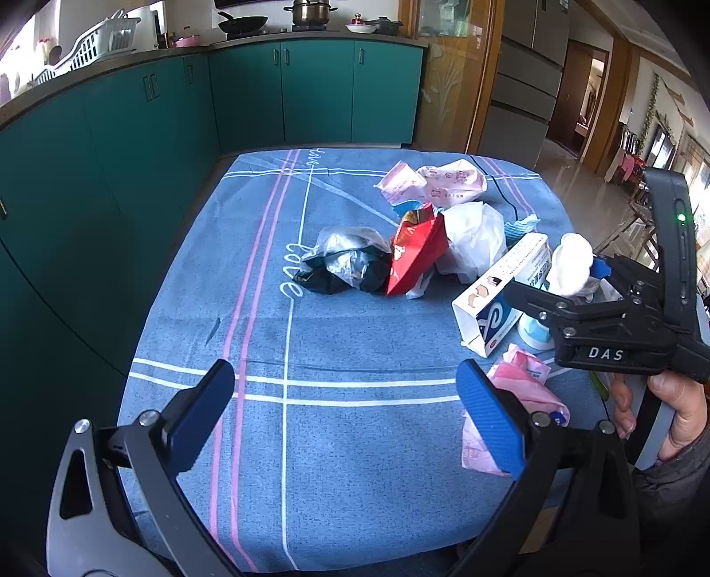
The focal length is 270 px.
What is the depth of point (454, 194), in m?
0.301
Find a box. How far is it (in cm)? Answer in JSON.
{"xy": [487, 317], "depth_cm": 17.7}
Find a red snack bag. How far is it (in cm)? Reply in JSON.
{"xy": [420, 241], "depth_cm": 18.2}
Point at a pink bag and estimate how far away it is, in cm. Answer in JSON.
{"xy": [523, 375], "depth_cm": 12.7}
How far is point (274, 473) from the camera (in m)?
0.135
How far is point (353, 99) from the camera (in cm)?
138.1
